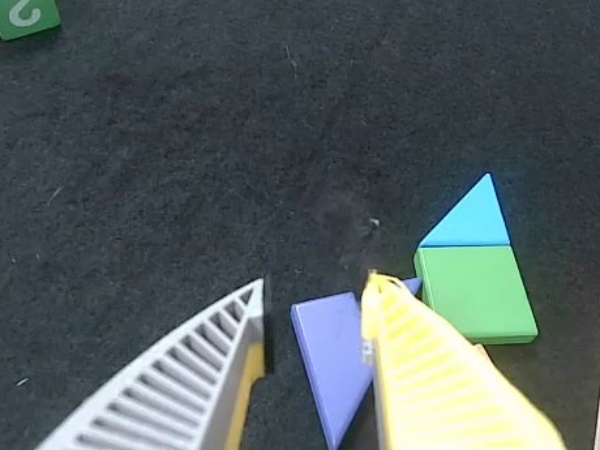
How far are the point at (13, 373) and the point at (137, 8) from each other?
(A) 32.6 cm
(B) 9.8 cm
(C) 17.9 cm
(C) 17.9 cm
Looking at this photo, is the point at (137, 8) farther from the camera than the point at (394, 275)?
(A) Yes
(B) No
(A) Yes
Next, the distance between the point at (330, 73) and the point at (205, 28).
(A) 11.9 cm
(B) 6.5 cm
(B) 6.5 cm
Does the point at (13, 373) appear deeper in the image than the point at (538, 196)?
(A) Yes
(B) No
(B) No
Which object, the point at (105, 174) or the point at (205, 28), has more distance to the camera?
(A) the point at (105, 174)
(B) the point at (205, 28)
(B) the point at (205, 28)
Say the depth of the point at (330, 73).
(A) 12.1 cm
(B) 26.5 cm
(B) 26.5 cm
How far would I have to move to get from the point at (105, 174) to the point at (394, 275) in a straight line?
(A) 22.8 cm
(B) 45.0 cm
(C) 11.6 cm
(C) 11.6 cm
